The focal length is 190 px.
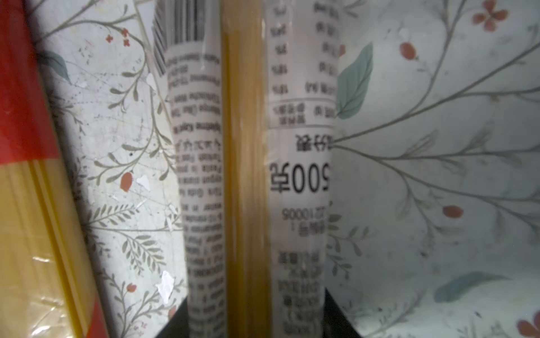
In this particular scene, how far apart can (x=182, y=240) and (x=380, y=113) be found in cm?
12.0

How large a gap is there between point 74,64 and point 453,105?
7.73 inches

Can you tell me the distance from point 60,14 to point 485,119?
0.22 meters

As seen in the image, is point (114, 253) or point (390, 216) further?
point (114, 253)

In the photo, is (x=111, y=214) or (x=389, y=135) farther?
(x=111, y=214)

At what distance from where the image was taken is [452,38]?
82 mm

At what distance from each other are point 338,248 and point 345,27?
0.10 meters

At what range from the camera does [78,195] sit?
0.12 meters

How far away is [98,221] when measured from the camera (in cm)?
11.4

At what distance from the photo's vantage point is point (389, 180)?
90 millimetres

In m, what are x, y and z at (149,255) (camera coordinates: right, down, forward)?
(-0.066, 0.049, 0.111)

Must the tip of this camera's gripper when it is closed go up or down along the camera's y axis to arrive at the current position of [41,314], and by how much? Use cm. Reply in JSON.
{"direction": "down", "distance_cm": 1.9}

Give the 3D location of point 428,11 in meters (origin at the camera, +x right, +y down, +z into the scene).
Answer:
(0.073, -0.063, 0.083)

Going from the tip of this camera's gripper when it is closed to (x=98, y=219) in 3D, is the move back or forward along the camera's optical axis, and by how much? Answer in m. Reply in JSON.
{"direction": "forward", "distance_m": 0.019}

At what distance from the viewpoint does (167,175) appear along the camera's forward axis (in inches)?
4.15

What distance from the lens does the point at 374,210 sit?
0.09 m

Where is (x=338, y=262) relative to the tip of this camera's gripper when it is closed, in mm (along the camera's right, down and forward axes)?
(38, -5, 1)

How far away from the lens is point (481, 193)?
8.5cm

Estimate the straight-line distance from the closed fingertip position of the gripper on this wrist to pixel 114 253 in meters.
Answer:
0.09

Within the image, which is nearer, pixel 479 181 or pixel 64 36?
pixel 479 181

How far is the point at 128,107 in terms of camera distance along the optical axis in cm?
10.5

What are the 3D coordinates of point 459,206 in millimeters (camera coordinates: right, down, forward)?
(91, 17, 87)

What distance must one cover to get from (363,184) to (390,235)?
0.088 ft

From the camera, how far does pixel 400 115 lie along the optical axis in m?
0.09
